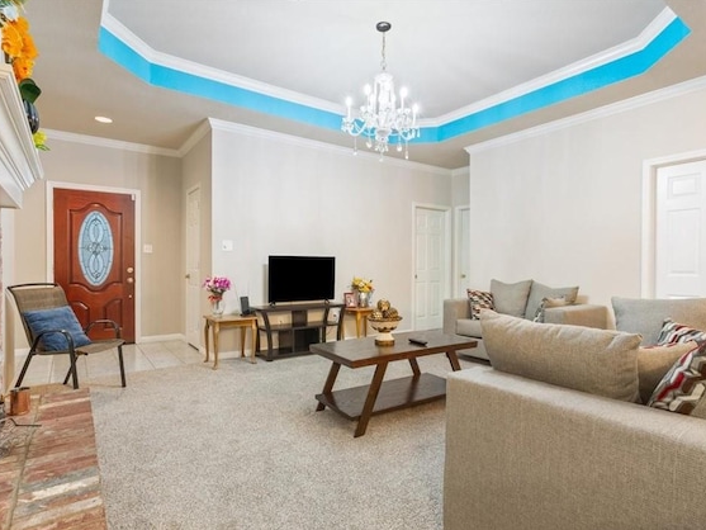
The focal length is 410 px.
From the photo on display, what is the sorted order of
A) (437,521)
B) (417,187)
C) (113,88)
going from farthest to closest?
(417,187) > (113,88) > (437,521)

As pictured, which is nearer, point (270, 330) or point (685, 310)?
point (685, 310)

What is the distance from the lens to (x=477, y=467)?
4.80ft

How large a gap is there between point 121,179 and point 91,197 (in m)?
0.41

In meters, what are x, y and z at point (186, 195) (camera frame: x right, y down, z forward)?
(-2.21, -0.92, 5.49)

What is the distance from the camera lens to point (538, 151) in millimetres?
4854

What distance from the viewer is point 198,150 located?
5.02m

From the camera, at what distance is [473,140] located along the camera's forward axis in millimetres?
5251

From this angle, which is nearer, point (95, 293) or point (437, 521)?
point (437, 521)

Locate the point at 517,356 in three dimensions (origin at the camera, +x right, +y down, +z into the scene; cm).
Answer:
(60, 34, 152)

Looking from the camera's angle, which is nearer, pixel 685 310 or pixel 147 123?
pixel 685 310

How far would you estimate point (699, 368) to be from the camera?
46.2 inches

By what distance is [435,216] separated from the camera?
670cm

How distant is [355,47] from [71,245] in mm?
4114

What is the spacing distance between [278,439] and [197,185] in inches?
140

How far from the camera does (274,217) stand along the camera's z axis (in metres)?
4.99

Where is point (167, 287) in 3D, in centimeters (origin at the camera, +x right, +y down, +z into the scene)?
(-255, 31, 566)

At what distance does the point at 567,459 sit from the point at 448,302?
3509 mm

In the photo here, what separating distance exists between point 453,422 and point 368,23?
9.48ft

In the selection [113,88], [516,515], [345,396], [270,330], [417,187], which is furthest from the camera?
[417,187]

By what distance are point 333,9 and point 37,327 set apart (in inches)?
130

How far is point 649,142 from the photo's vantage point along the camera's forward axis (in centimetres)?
394

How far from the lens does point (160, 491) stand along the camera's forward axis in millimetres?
1929
